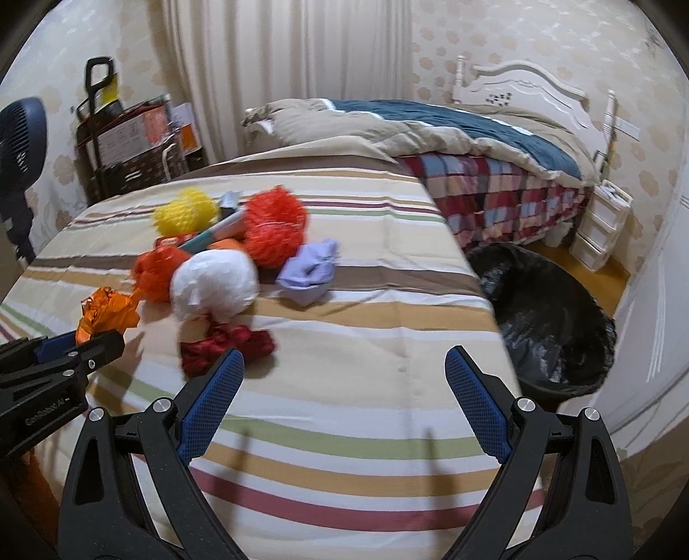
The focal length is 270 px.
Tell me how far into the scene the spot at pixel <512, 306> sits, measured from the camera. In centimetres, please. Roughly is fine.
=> 39 centimetres
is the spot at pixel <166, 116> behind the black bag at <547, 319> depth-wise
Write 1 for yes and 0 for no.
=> 1
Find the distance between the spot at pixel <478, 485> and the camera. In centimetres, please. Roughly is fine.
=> 9 centimetres
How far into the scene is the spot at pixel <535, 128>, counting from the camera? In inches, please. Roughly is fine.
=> 47 inches
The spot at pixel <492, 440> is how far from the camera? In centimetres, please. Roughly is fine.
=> 6 centimetres
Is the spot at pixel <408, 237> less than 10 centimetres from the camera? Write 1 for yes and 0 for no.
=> 0
